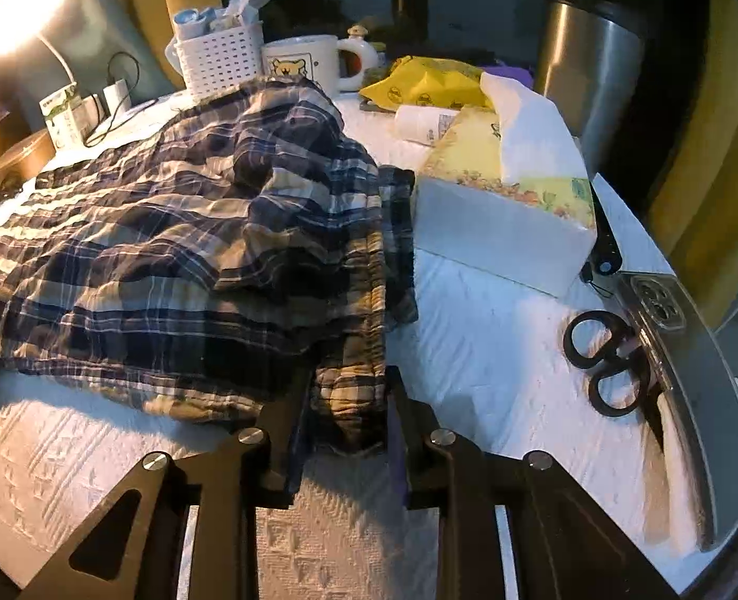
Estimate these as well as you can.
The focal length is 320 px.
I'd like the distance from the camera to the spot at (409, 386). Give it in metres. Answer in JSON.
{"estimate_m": 0.133}
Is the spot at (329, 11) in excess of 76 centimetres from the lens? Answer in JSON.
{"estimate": false}
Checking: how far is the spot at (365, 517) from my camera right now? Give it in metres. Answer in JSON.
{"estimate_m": 0.100}
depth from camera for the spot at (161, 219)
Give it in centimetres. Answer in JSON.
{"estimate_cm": 13.9}
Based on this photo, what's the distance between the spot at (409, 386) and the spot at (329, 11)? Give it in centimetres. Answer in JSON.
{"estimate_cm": 61.3}
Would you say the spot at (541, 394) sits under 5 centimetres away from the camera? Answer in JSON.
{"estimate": false}
